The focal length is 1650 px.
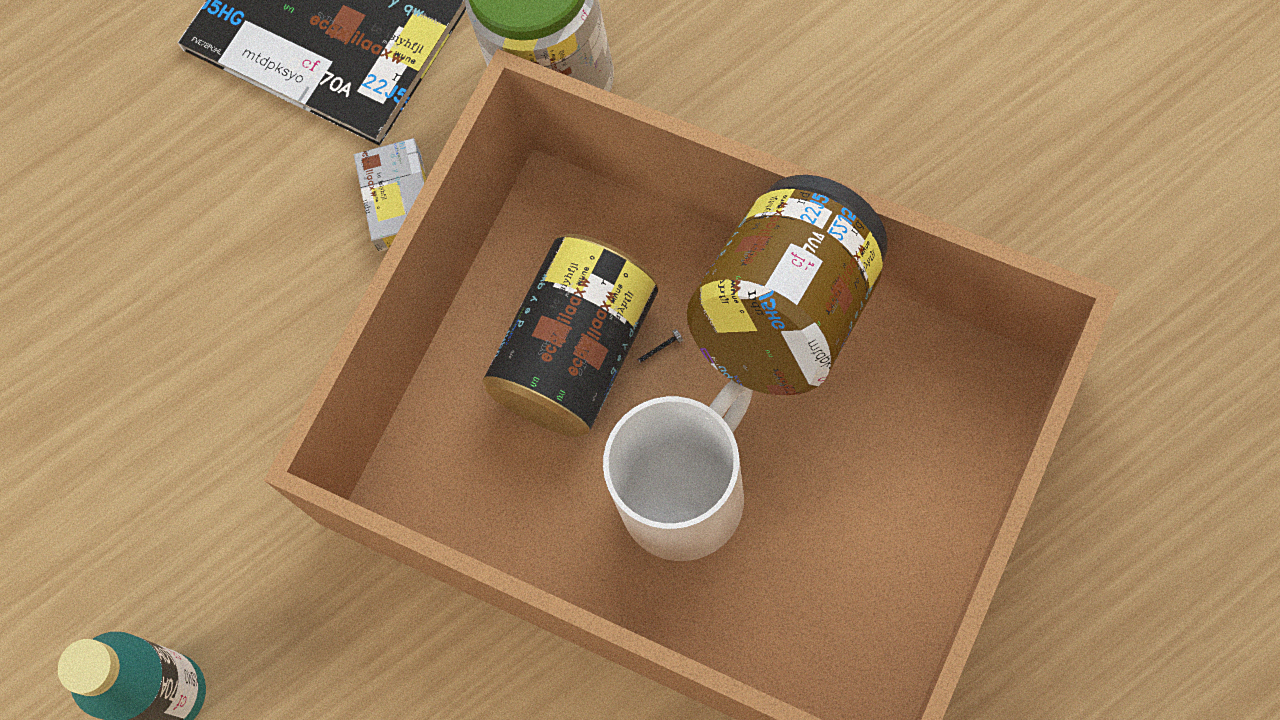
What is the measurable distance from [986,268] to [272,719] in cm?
51.6

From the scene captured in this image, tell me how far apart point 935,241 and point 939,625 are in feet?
0.77

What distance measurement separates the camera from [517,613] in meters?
1.00

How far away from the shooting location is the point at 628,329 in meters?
1.03

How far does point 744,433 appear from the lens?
1051 millimetres

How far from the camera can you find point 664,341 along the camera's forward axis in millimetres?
1068

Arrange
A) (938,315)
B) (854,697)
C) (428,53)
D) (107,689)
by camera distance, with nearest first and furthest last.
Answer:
(107,689) → (854,697) → (938,315) → (428,53)

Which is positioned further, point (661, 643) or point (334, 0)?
point (334, 0)

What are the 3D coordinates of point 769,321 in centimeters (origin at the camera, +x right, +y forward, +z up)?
(7.1, 90.8, 2.1)

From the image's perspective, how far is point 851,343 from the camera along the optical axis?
3.487 ft

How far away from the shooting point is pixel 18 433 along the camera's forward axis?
1098mm

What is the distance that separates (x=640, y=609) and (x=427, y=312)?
0.23m

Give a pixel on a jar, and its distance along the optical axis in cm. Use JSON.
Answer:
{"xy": [789, 285], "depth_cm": 90.2}

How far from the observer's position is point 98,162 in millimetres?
1156

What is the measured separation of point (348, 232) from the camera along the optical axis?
112.2cm

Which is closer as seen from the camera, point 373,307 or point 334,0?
point 373,307

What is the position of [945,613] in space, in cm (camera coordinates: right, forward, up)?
(18.6, 100.5, -15.4)

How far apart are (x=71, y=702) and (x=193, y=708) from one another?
8.5cm

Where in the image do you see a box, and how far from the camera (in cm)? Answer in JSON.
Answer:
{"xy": [389, 187], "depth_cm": 110.6}
